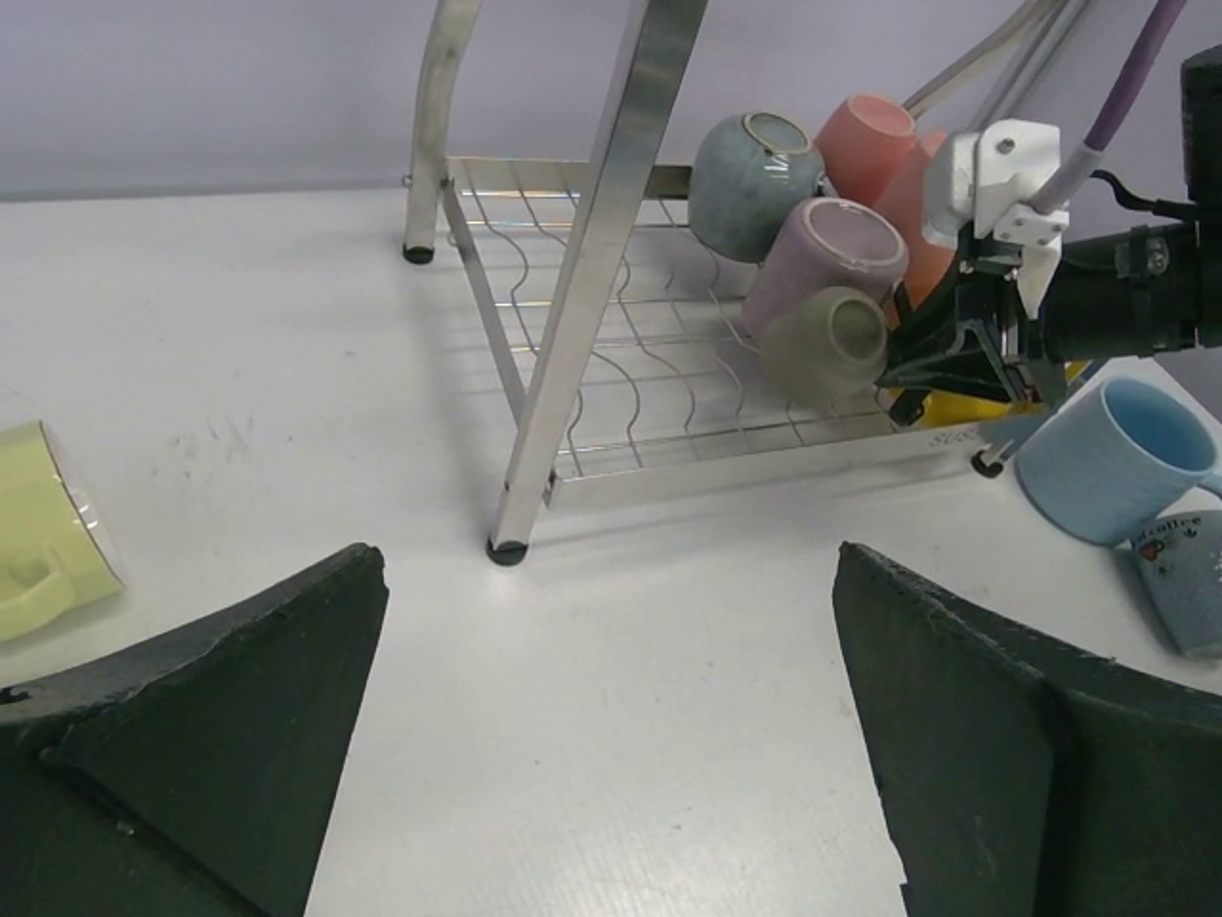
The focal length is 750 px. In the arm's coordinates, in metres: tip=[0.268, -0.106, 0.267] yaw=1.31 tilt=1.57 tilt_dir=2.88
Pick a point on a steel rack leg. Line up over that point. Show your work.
Steel rack leg: pixel (659, 37)
Spot straight below the gripper: (479, 849)
Error right in the image ≈ 0.001 m
Error up in the image ≈ 0.154 m
Image right, in the arm's axes = (cos(yaw), sin(yaw)) = (cos(1.31), sin(1.31)) = (0.258, 0.966)
Image up, in the arm's axes = (-sin(yaw), cos(yaw)) = (-0.966, 0.258)
Move = error right · image right + error up · image up = 0.001 · (0.258, 0.966) + 0.154 · (-0.966, 0.258) = (-0.149, 0.041) m
Goal = tip + move = (0.268, -0.106) + (-0.149, 0.041) = (0.119, -0.065) m
Length of the move = √((-0.149)² + 0.041²) = 0.155 m
Lined up before the move (within 0.02 m)? 0.155 ≥ 0.02, so no
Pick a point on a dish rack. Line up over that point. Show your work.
Dish rack: pixel (638, 392)
Spot straight below the gripper: (479, 849)
Error right in the image ≈ 0.073 m
Error up in the image ≈ 0.300 m
Image right, in the arm's axes = (cos(yaw), sin(yaw)) = (cos(1.31), sin(1.31)) = (0.258, 0.966)
Image up, in the arm's axes = (-sin(yaw), cos(yaw)) = (-0.966, 0.258)
Move = error right · image right + error up · image up = 0.073 · (0.258, 0.966) + 0.300 · (-0.966, 0.258) = (-0.271, 0.148) m
Goal = tip + move = (0.268, -0.106) + (-0.271, 0.148) = (-0.003, 0.042) m
Length of the move = √((-0.271)² + 0.148²) = 0.309 m
Lined up before the move (within 0.02 m)? 0.309 ≥ 0.02, so no
